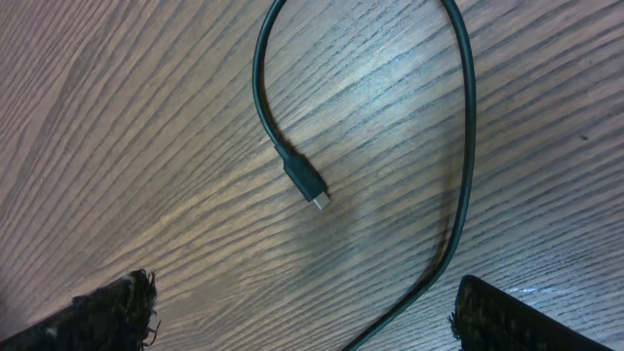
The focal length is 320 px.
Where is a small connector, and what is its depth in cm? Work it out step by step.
Pixel: (299, 170)
Endpoints: (283, 148), (326, 205)
Span in pixels = sqrt((326 - 283)^2 + (205 - 148)^2) = 71 px
True span ≈ 3.8 cm
Depth = focal length * true span / span in pixels = 320 * 3.8 / 71 = 17.1 cm
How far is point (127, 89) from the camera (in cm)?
20.0
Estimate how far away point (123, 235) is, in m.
0.230
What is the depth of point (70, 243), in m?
0.253
